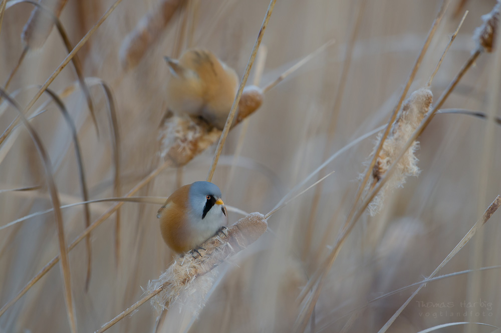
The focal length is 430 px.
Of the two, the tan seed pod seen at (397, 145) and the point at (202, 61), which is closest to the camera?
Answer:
the tan seed pod seen at (397, 145)
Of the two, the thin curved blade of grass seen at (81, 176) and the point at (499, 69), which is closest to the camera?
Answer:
the point at (499, 69)
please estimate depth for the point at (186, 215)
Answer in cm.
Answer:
roughly 37.3 cm
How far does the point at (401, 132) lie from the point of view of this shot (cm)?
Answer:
roughly 38.5 cm
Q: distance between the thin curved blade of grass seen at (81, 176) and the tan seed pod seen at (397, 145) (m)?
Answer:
roughly 0.285 m
